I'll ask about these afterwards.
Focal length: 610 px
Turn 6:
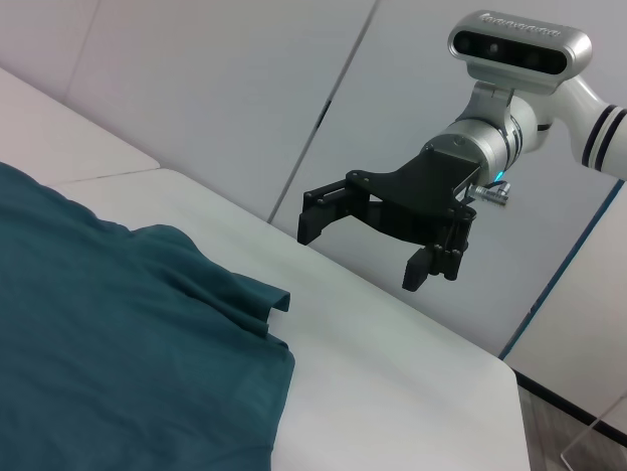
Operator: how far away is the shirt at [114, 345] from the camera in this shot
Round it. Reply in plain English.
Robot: The distance between the lens and the shirt at [114, 345] is 0.46 meters.
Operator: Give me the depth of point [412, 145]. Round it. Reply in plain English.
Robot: In camera coordinates, point [412, 145] has a depth of 0.81 meters.
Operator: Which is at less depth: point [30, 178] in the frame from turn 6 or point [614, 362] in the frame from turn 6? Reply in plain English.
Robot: Depth-wise, of point [30, 178] in the frame from turn 6 and point [614, 362] in the frame from turn 6, the nearer is point [30, 178] in the frame from turn 6.
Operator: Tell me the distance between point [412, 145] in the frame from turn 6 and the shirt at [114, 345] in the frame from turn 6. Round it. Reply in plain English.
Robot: The 3D distance between point [412, 145] in the frame from turn 6 and the shirt at [114, 345] in the frame from turn 6 comes to 0.49 meters.
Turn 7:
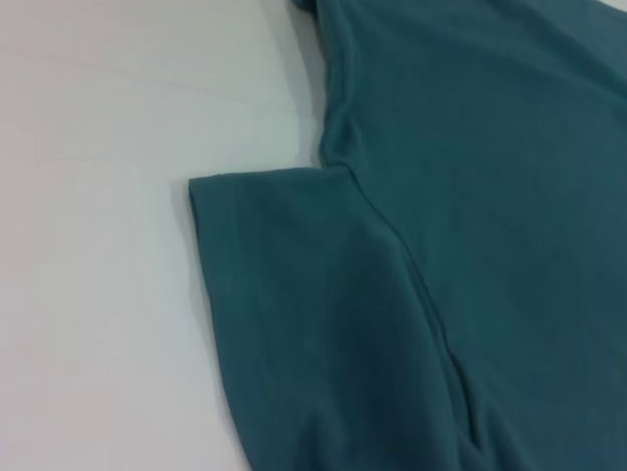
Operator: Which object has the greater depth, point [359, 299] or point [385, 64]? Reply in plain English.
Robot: In this photo, of point [359, 299] and point [385, 64], the more distant one is point [385, 64].
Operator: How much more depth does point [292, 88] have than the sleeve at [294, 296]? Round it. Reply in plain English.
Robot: Relative to the camera, point [292, 88] is deeper than the sleeve at [294, 296] by 0.10 meters.
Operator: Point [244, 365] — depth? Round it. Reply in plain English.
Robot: From the lens, point [244, 365] is about 0.23 meters away.
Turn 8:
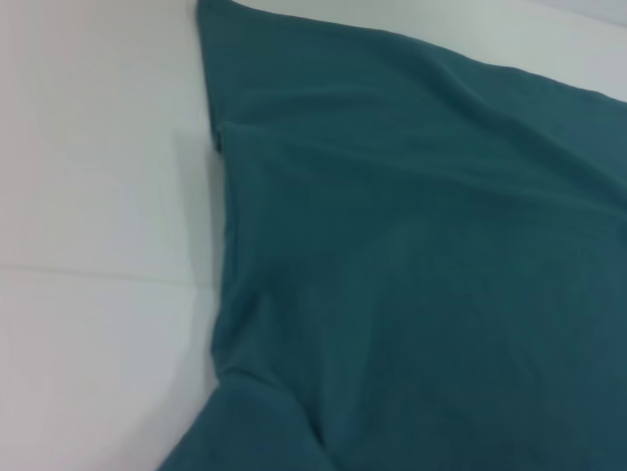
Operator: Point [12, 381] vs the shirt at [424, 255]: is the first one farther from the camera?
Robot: no
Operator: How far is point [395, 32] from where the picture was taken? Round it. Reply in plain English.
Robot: The z-distance from the camera to point [395, 32] is 0.60 meters.
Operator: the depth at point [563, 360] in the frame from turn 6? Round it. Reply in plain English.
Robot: The camera's distance to point [563, 360] in the frame from turn 6 comes out to 2.47 meters.
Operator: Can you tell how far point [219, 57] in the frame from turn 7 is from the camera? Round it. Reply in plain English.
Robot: The range from the camera to point [219, 57] in the frame from turn 7 is 0.34 meters.
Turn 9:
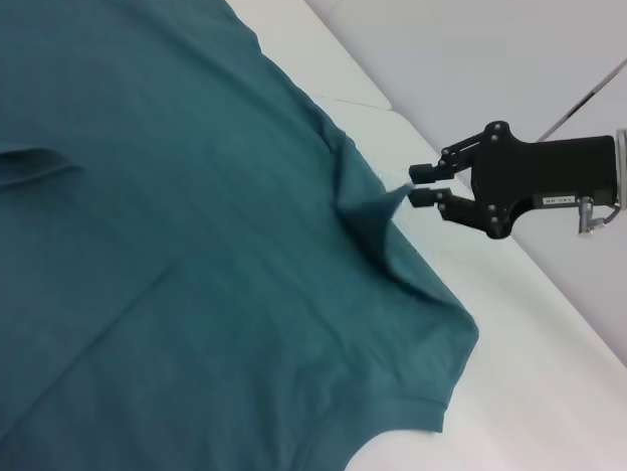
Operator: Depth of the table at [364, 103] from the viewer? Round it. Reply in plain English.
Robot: Along the camera's viewing axis, the table at [364, 103] is 0.82 meters out.
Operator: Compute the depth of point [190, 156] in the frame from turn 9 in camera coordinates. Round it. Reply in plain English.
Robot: Point [190, 156] in the frame from turn 9 sits 0.45 meters from the camera.
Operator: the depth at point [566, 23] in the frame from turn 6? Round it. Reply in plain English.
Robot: The estimated depth of point [566, 23] in the frame from turn 6 from the camera is 0.74 meters.
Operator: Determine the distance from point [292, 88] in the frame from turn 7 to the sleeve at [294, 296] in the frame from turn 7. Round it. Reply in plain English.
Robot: Straight-line distance, point [292, 88] in the frame from turn 7 to the sleeve at [294, 296] in the frame from turn 7: 0.15 meters.
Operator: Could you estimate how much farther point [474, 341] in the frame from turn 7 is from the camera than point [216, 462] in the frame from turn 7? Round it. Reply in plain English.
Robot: The extra depth of point [474, 341] in the frame from turn 7 over point [216, 462] in the frame from turn 7 is 0.08 meters.
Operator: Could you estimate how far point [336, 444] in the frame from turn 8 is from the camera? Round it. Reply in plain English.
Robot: Seen from the camera, point [336, 444] in the frame from turn 8 lies at a depth of 0.24 meters.
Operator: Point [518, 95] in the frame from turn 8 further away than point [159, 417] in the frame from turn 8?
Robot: yes
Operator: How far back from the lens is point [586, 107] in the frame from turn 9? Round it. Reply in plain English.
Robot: The distance between the lens and point [586, 107] in the frame from turn 9 is 0.77 meters.
